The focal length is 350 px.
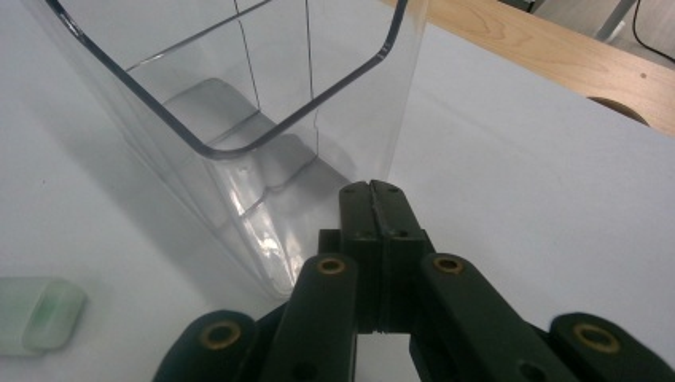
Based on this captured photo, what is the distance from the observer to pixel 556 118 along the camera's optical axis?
0.181 m

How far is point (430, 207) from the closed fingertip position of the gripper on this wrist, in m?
0.050

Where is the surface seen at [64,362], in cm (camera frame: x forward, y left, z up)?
(11.7, 9.3, -5.8)

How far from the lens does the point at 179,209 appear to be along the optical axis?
150mm

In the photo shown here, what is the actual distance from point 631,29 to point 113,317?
6.058 feet

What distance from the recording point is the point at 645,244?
0.468ft

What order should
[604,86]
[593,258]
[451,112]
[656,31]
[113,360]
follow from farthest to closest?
[656,31]
[604,86]
[451,112]
[593,258]
[113,360]

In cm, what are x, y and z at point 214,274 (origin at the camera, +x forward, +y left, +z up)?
(13.4, 4.8, -3.3)

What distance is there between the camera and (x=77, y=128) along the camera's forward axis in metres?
0.176

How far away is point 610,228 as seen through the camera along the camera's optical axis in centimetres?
14.6

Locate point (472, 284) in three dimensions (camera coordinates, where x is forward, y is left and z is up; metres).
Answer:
(0.065, -0.025, -0.018)

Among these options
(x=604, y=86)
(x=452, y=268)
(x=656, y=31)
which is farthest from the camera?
(x=656, y=31)

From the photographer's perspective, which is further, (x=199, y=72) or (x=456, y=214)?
(x=199, y=72)

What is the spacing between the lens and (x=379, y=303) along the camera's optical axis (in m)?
0.079

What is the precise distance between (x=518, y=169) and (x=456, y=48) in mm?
94

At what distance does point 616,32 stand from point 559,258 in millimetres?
1549

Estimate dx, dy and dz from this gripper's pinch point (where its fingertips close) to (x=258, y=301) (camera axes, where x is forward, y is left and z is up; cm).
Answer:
(0.5, 3.5, -3.1)

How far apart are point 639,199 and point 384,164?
0.378 ft

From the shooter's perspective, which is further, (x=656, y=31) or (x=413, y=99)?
(x=656, y=31)

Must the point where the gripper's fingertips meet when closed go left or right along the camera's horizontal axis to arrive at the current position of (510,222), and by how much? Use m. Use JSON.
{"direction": "right", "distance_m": 0.065}

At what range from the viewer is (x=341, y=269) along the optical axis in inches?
2.77

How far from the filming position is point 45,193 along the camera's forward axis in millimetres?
154

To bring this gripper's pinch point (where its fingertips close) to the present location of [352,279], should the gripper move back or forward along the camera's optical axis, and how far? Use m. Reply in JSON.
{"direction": "back", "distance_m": 0.045}

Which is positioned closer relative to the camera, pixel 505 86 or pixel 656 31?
pixel 505 86

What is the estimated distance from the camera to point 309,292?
6.4 cm

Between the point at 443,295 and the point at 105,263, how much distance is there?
13.3 cm

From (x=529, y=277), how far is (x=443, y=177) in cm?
5.4
